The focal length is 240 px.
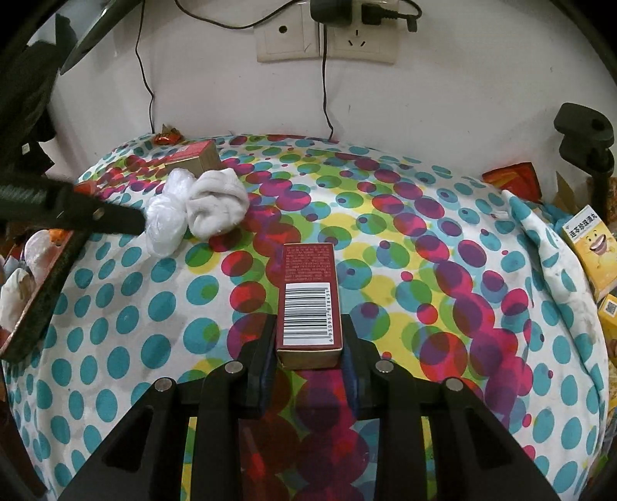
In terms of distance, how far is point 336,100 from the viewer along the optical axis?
0.240m

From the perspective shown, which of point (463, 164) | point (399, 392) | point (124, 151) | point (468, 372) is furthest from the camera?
point (124, 151)

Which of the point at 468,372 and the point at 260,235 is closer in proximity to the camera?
the point at 468,372

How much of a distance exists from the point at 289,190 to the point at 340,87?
0.151 m

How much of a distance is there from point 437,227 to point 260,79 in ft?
0.930

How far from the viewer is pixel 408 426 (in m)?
0.049

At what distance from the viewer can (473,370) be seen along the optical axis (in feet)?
0.334

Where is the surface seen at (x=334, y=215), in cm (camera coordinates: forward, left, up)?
(18.9, -2.1, 3.7)

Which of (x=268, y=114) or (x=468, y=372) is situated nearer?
(x=468, y=372)

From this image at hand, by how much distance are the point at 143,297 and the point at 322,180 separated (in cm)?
19.1

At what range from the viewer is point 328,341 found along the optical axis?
0.314ft

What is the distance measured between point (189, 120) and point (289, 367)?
16.70 inches

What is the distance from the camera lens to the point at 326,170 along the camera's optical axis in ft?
0.770

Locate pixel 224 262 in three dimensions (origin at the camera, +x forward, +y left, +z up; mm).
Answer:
(165, 61, -1)

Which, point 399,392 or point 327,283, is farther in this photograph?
point 327,283

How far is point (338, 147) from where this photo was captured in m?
0.270

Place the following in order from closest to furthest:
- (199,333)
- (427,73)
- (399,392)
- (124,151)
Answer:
1. (399,392)
2. (199,333)
3. (427,73)
4. (124,151)

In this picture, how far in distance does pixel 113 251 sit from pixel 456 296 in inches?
11.89

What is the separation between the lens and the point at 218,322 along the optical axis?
5.31 inches

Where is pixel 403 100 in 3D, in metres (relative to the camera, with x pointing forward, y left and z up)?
(0.208, -0.108, 0.183)

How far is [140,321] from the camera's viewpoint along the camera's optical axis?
0.134 metres

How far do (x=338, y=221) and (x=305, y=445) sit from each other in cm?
15.5

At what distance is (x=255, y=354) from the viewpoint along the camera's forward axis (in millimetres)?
86
